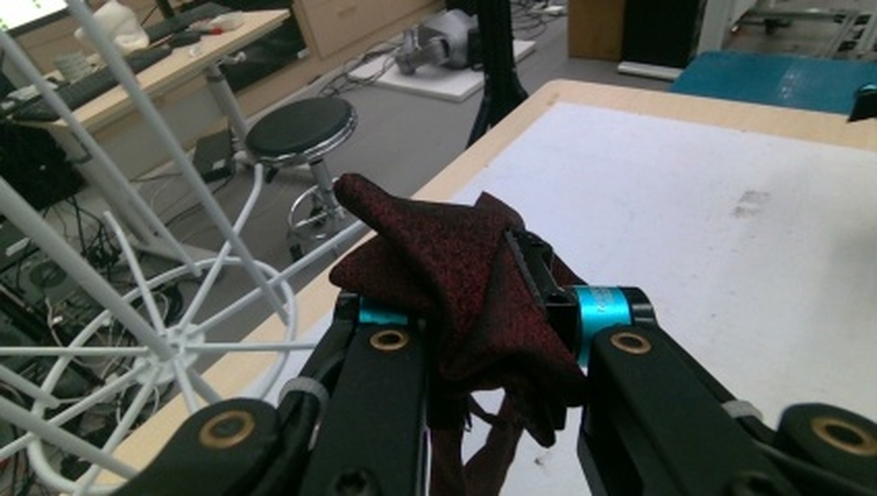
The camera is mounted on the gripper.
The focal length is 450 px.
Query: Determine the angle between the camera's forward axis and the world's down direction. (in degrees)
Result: 48 deg.
